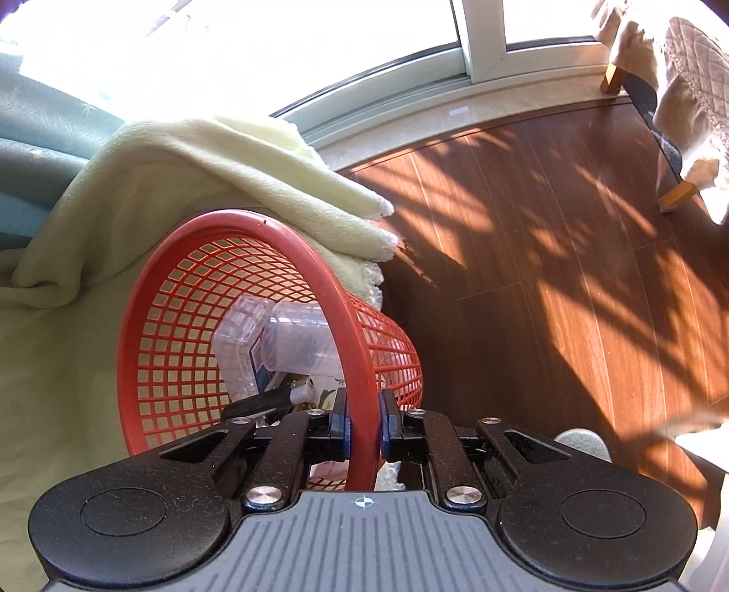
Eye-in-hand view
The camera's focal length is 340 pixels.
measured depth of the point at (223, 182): 368 mm
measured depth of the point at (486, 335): 680 mm
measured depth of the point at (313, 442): 88 mm
